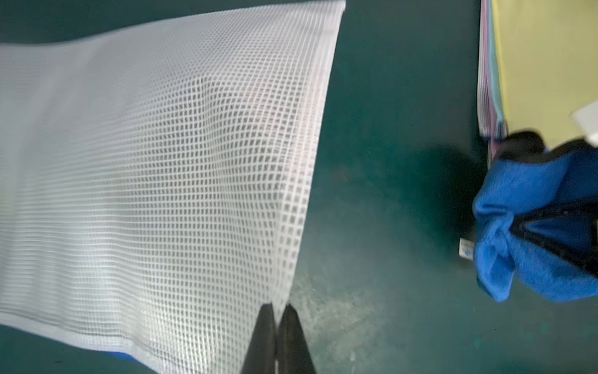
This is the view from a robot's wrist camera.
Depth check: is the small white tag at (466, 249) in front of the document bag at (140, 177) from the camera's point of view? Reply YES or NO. NO
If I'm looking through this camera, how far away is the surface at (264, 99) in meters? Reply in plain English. The camera sees the surface at (264, 99) at a depth of 0.117 m.
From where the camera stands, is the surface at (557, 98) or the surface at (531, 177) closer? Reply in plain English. Of the surface at (557, 98) and the surface at (531, 177), the shallower in depth is the surface at (531, 177).
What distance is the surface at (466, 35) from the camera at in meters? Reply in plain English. Seen from the camera, the surface at (466, 35) lies at a depth of 0.355 m.
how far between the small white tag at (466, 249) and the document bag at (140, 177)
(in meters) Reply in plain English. The estimated distance from the document bag at (140, 177) to the small white tag at (466, 249) is 0.388 m.
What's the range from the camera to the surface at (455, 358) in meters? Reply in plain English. In this image, the depth of the surface at (455, 358) is roughly 0.356 m.
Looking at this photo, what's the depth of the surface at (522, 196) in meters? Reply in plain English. Seen from the camera, the surface at (522, 196) lies at a depth of 0.253 m.
